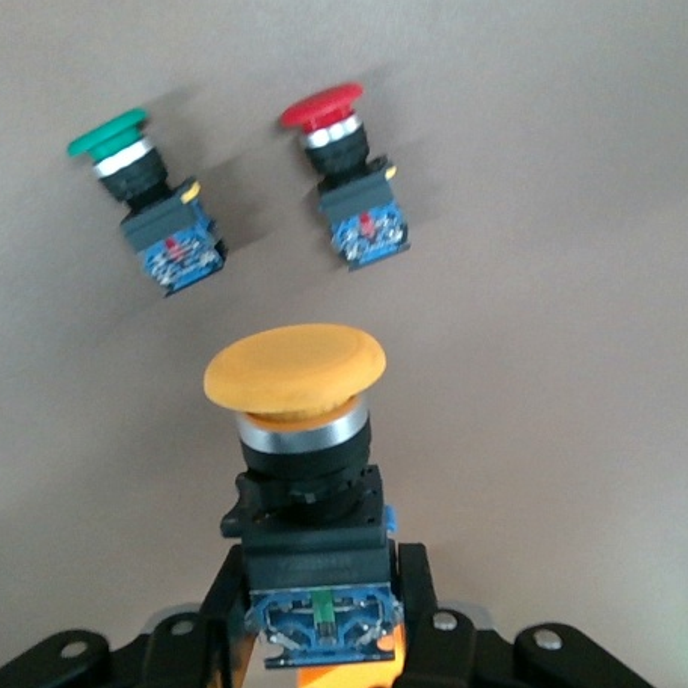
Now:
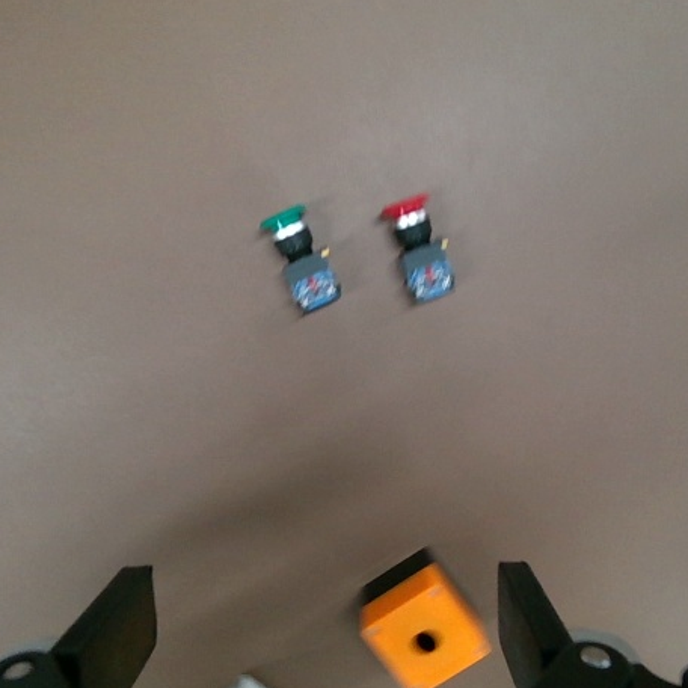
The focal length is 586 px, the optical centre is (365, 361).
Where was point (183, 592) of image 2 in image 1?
hidden
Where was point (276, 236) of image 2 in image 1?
[100, 169]
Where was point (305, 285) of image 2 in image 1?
[162, 253]
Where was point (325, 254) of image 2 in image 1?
[190, 195]
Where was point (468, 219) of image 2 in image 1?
[430, 121]
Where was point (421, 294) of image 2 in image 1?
[355, 256]
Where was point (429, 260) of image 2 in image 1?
[365, 202]
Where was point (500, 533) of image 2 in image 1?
[470, 544]
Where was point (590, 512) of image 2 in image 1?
[585, 513]
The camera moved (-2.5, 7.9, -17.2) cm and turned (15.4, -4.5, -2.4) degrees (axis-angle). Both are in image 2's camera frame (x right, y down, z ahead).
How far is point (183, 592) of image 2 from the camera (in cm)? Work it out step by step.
Match in image 1: hidden, so can't triangulate
Estimated depth: about 52.9 cm
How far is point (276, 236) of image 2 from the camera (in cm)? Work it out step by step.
Match in image 1: (100, 169)
Lens distortion: small
Corrected for the turn = (100, 169) rotated by (-15.4, 4.5, 2.4) degrees = (170, 327)
Parallax in x = 170 - 276 = -106 px
Pixels from centre = 170 - 365 = -195 px
Depth = (focal length * move right - pixels from centre * move ahead) / parallax = (586 * (-2.5) - (-195) * (-17.2)) / (-106) = (-1465 - 3354) / (-106) = -4819 / (-106) = 45.5 cm
